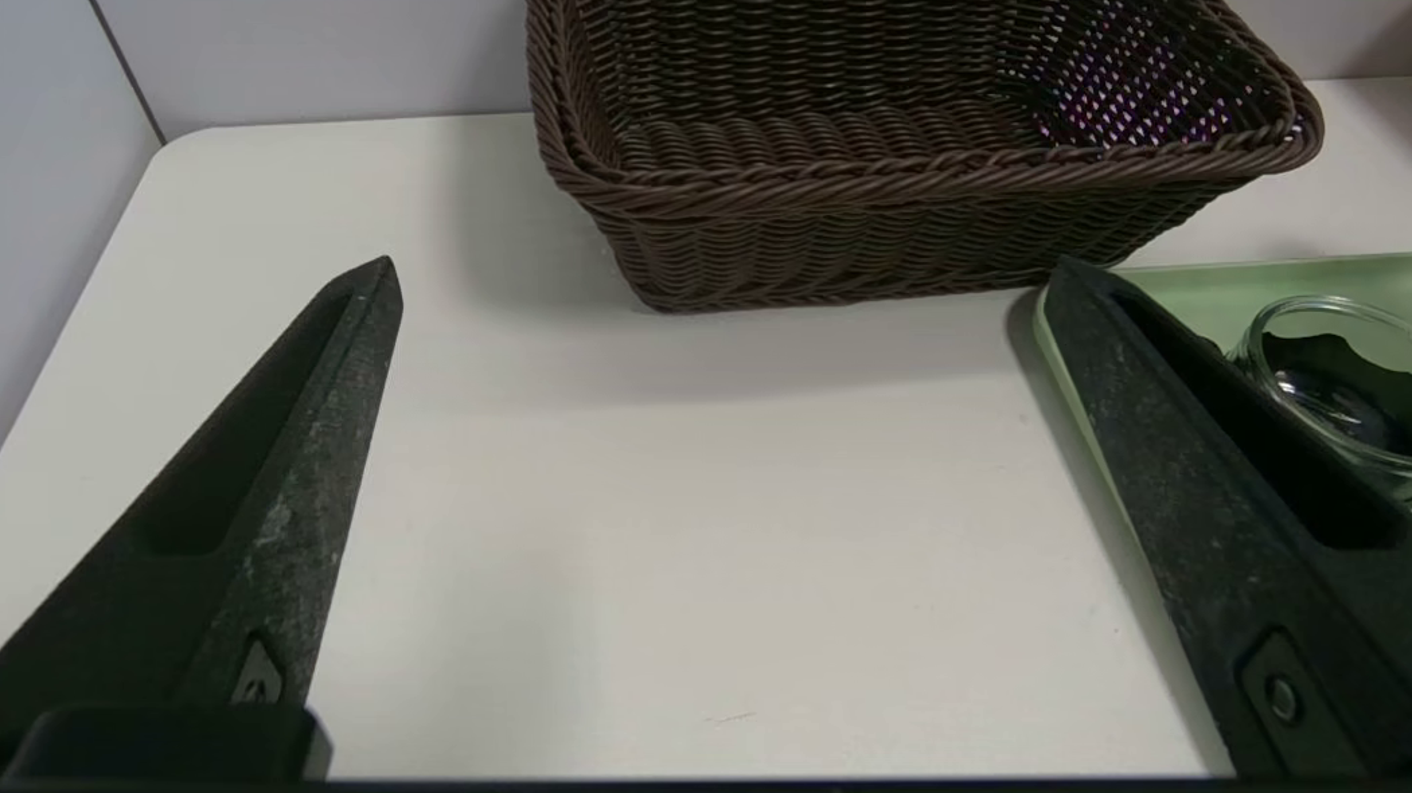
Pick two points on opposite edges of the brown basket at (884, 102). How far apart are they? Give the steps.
Real size ≈ 29.8 cm
Opposite edges: (535, 123), (1300, 82)
Apparent size = sqrt((1300 - 535)^2 + (123 - 82)^2) = 766 px
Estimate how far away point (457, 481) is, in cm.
33.4
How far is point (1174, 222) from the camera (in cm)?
35.8
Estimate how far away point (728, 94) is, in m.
0.47
